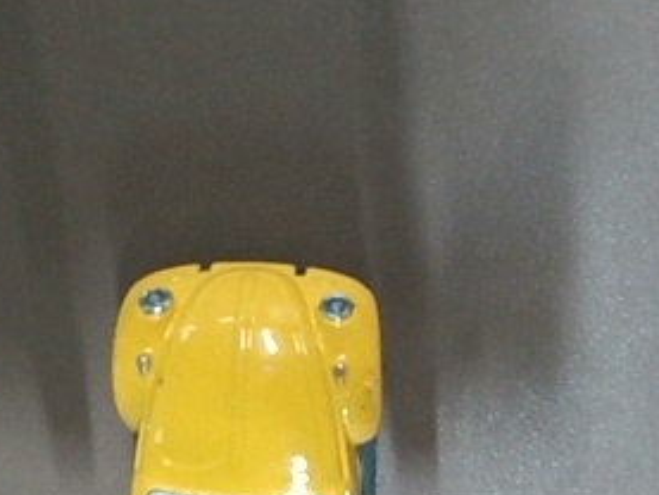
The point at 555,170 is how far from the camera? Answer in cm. 16.6
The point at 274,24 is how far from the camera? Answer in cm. 16.3
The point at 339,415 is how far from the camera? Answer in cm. 14.9
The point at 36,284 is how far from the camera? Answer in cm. 17.5
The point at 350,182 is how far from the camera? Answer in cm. 16.7
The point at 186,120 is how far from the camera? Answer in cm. 16.7
